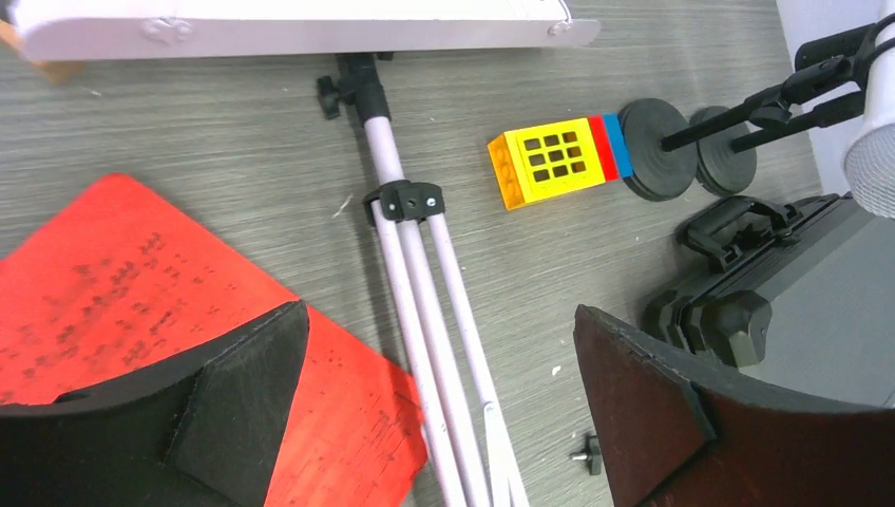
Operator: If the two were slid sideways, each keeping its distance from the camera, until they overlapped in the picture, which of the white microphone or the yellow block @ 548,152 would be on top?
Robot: The white microphone.
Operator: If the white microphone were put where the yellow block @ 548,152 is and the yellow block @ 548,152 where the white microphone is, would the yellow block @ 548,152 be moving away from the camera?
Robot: No.
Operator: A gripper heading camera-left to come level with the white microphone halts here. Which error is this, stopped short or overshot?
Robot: Overshot.
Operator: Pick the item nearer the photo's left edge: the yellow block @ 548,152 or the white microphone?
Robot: The yellow block.
